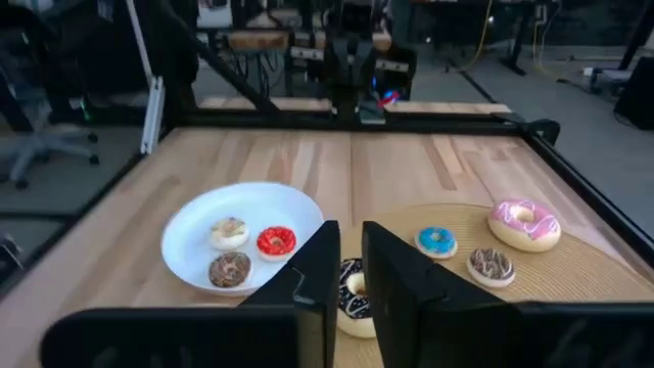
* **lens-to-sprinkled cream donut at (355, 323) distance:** 0.31 m
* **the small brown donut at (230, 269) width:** 0.04 m
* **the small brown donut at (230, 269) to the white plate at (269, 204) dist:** 0.14 m
